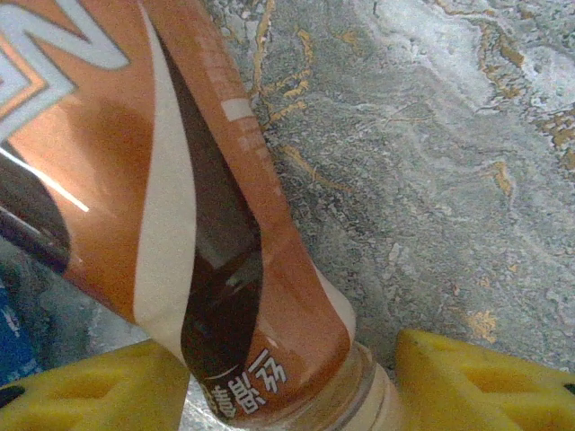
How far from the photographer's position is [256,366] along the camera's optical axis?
0.066 metres

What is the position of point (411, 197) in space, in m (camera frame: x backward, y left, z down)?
(-0.093, -0.033, -0.005)

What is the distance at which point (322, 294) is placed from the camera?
0.243ft

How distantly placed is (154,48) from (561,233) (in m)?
0.103

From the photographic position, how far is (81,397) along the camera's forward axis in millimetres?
70

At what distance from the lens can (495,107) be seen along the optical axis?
9.0 cm

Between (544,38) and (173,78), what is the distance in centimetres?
9.1

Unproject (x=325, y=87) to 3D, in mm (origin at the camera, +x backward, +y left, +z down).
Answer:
(-95, -10, -35)

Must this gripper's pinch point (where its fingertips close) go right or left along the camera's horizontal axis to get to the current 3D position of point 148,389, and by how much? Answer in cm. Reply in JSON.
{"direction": "left", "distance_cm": 2.9}

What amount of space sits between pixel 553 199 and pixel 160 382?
0.105 metres

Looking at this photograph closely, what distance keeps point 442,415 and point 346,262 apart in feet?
0.136

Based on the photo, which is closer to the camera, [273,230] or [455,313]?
[273,230]

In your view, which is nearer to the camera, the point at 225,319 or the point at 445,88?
the point at 225,319

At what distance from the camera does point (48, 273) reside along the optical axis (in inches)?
4.22

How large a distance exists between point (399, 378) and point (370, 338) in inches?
0.47

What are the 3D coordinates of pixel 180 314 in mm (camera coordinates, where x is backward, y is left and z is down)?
(-60, 19, 17)

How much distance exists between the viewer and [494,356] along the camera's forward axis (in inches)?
2.88

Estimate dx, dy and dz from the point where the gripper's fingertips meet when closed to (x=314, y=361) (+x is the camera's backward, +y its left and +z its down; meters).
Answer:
(0.024, -0.004, -0.007)

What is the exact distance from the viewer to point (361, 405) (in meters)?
0.078

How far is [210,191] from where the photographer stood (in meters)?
0.060

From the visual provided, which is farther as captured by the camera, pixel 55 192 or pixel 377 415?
pixel 377 415

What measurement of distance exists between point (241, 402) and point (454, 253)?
0.211 feet

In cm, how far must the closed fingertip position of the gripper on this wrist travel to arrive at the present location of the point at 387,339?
2.6

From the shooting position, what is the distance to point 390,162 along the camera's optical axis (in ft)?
0.307
